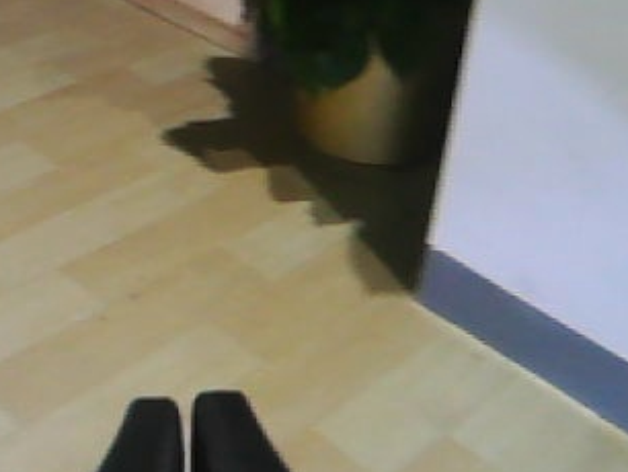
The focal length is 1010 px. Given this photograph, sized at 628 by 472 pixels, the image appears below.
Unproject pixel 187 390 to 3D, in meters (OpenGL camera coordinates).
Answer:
(-0.174, -0.215, -1.403)

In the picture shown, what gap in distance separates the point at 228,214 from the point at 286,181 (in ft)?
0.503

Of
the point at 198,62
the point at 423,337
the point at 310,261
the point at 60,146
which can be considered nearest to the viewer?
the point at 423,337

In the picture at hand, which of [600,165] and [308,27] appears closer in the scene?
[600,165]

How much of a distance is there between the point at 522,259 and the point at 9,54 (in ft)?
4.216

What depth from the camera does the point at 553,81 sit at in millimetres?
1305

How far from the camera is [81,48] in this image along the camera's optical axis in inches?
88.75

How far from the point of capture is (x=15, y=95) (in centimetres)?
204.2

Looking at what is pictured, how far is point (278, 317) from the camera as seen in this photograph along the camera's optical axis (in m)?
1.557

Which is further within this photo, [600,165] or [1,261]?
[1,261]

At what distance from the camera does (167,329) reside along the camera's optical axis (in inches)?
59.23

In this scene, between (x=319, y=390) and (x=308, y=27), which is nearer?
(x=319, y=390)

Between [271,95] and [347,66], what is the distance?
1.603ft

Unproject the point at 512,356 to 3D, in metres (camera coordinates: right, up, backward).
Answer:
(0.283, -0.173, -1.532)

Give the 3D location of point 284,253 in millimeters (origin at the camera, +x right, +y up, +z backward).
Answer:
(-49, -29, -1691)

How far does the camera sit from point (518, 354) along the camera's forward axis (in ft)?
4.986

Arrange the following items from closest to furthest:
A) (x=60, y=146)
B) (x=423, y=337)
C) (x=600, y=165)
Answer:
1. (x=600, y=165)
2. (x=423, y=337)
3. (x=60, y=146)

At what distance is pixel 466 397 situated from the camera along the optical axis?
145.9cm

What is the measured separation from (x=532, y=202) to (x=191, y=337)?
1.692 feet

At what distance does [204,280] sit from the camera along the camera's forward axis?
1609mm

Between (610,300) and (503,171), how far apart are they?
214mm

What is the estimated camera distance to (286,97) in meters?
2.142

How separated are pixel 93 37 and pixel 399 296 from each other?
42.51 inches
